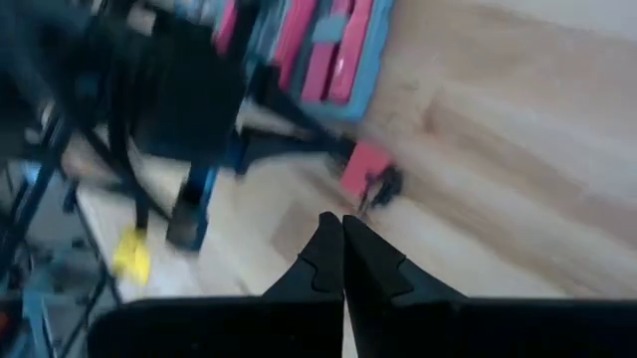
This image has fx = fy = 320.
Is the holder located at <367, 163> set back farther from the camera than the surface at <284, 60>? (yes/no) No
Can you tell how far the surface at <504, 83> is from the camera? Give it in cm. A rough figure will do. 19 centimetres
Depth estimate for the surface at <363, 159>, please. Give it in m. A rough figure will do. 0.23 metres
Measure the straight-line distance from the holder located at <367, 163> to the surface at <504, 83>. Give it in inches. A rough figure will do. 4 inches
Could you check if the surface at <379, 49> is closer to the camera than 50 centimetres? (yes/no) Yes
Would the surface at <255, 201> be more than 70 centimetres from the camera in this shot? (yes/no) No
